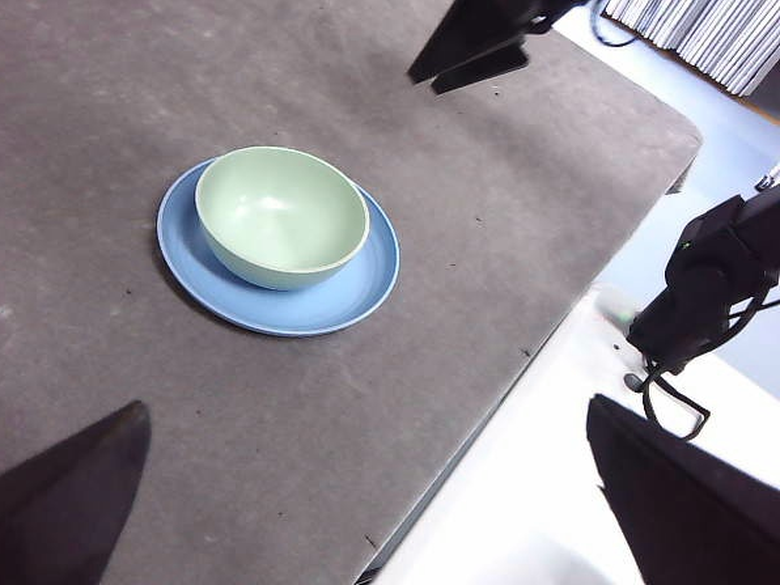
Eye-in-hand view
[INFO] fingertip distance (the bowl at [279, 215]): 41.6 cm
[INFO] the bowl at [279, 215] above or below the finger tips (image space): above
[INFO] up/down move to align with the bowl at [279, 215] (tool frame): 6.6 cm down
